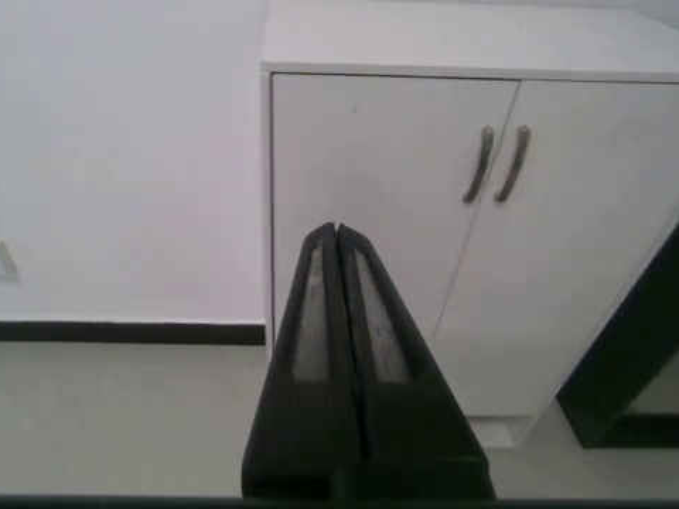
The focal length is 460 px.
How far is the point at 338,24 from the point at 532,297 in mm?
401

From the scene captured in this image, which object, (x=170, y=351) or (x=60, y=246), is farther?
(x=170, y=351)

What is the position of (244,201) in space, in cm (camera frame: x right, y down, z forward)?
(-16.2, -8.9, 76.9)

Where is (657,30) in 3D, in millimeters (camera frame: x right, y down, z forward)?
(360, -255, 561)

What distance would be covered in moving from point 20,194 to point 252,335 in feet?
1.666

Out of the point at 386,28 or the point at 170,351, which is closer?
the point at 386,28

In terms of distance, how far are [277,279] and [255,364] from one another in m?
0.484

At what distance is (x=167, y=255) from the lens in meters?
0.829

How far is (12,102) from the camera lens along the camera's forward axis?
0.622m

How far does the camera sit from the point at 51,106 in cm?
63.3

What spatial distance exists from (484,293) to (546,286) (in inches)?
2.95

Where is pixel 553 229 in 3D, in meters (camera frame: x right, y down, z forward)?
(0.237, -0.027, 0.538)

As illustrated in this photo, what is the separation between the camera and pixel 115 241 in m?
0.798

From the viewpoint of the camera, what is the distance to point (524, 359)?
69.9 centimetres

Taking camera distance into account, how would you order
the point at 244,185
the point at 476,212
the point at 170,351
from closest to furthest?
the point at 476,212, the point at 244,185, the point at 170,351

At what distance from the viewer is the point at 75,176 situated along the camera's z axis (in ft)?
2.319

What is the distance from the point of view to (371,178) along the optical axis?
1.535 feet

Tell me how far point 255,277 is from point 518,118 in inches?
22.53

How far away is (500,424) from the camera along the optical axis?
2.989ft

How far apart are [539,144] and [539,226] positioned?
10.5 cm

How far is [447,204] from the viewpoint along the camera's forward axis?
1.646 feet

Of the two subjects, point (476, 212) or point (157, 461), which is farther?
point (157, 461)

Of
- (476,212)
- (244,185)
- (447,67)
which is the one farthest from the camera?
(244,185)
